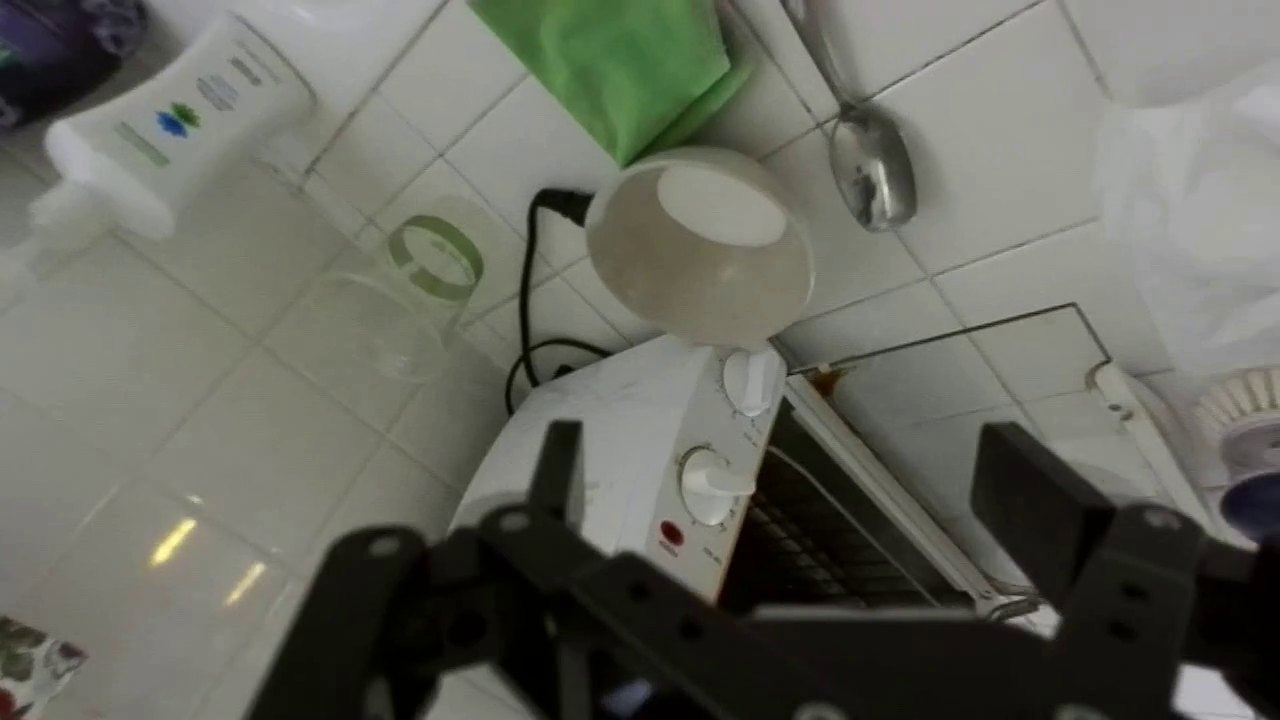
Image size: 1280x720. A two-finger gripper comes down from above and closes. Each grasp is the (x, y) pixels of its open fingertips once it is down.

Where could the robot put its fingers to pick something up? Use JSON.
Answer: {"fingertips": [[389, 215], [489, 291]]}

